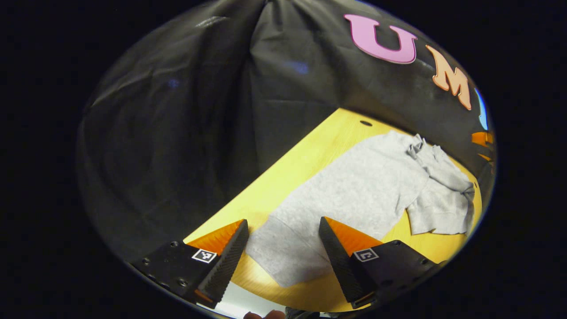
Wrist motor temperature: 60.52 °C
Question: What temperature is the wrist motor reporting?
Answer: The wrist motor is reporting 60.52 °C.

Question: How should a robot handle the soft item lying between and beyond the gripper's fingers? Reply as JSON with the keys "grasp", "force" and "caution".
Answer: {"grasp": "pinch a fold or an edge of the fabric between the fingers", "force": "gentle but firm enough not to slip", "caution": "lift slowly so it does not bunch up or drag"}

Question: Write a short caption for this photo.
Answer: Gripper reaching toward laundry on a table

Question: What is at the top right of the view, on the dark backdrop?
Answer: Pink and orange letters

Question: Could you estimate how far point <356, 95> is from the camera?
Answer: About 514 millimeters.

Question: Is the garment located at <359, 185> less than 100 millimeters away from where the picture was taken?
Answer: no

